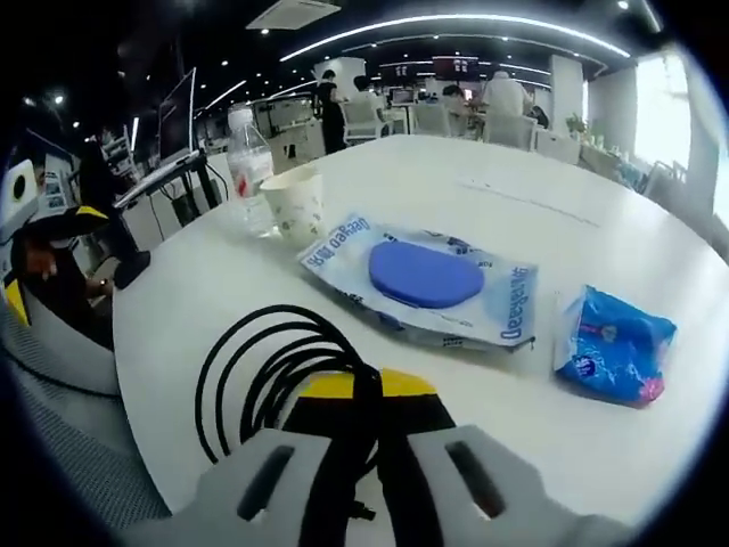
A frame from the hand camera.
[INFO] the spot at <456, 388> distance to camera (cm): 13.3
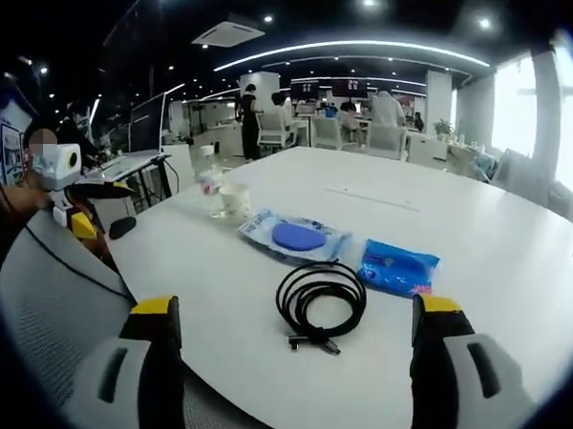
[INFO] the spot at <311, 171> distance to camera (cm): 79.1
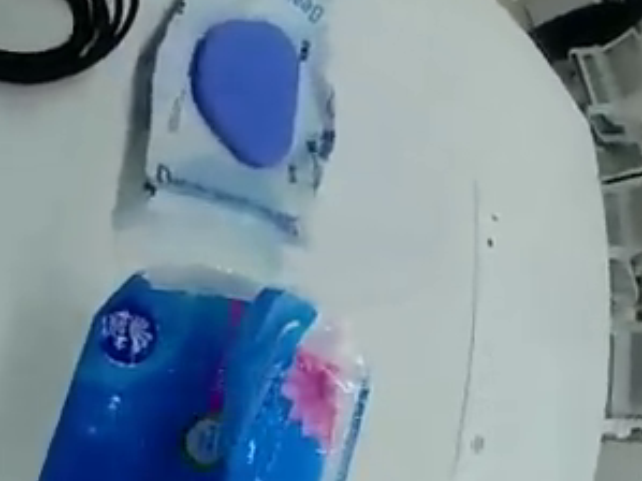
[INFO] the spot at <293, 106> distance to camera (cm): 29.1
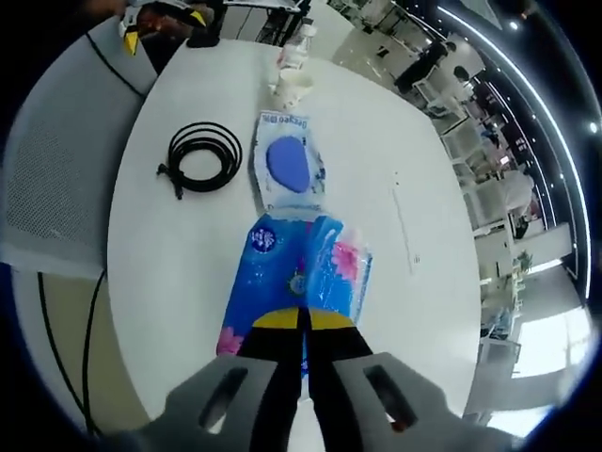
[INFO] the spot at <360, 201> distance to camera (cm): 38.8
